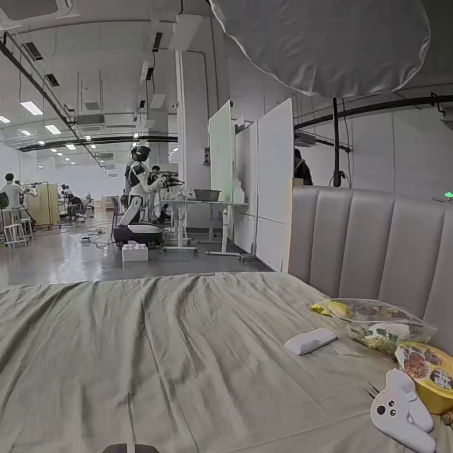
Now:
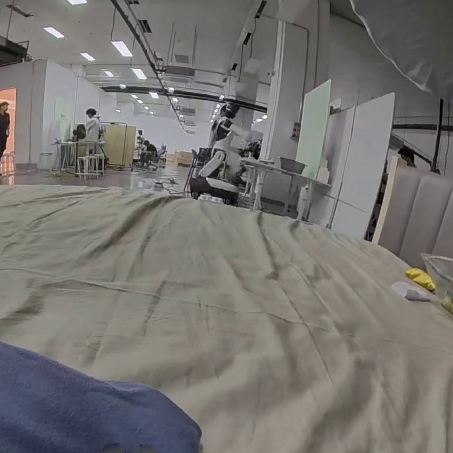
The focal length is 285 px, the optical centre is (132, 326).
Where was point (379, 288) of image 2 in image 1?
[265, 358]
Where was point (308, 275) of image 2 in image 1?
[173, 379]
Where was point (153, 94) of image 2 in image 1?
[70, 146]
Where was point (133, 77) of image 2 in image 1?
[48, 133]
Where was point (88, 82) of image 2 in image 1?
[6, 146]
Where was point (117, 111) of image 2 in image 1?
[40, 168]
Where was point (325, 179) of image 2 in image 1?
[241, 199]
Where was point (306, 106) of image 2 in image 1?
[212, 130]
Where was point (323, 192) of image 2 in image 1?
[243, 212]
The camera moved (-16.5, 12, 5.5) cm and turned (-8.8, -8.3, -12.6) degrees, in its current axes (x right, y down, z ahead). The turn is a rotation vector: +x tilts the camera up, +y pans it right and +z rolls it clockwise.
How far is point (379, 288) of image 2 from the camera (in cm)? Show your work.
In image 1: (265, 358)
Lens distortion: too large to triangulate
Depth ≈ 41.5 cm
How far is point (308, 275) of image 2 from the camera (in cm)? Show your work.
In image 1: (173, 379)
Lens distortion: too large to triangulate
Depth ≈ 40.5 cm
